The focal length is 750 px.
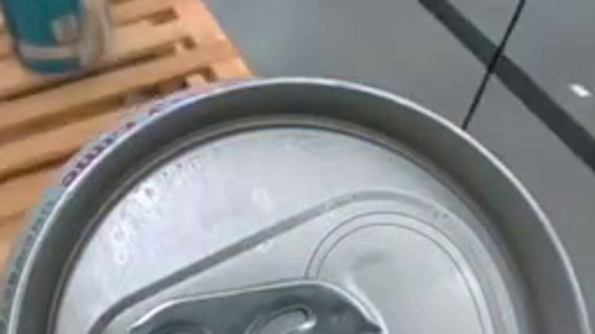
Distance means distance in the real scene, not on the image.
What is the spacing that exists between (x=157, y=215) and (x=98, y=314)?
0.040ft

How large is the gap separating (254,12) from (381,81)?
0.428 m

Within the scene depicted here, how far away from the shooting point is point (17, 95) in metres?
0.356

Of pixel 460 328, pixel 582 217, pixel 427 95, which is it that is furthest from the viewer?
pixel 427 95

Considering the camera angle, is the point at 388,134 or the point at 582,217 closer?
the point at 388,134

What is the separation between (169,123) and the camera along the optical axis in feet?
0.268

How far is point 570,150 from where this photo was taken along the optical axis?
1.767 m

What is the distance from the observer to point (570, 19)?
2.099 metres

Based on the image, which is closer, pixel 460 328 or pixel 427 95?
pixel 460 328

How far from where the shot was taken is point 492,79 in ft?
6.316

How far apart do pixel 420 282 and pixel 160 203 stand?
0.029 metres

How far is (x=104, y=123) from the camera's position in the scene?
1.111 feet

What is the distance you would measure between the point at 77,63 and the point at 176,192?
0.966 feet

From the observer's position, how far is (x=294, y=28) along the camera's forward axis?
6.679ft

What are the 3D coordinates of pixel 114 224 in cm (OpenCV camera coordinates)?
(-2.0, 0.6, 7.9)

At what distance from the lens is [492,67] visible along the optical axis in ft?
6.414

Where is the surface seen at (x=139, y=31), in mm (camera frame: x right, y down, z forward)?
(-83, -71, 386)

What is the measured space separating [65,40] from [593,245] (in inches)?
56.96

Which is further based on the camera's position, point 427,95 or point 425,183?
point 427,95

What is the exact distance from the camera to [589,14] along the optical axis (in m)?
2.117

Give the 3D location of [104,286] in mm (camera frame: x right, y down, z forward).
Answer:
(-20, 13, 76)

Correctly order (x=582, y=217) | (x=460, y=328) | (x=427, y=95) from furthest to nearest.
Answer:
1. (x=427, y=95)
2. (x=582, y=217)
3. (x=460, y=328)

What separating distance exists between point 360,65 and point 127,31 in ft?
5.191
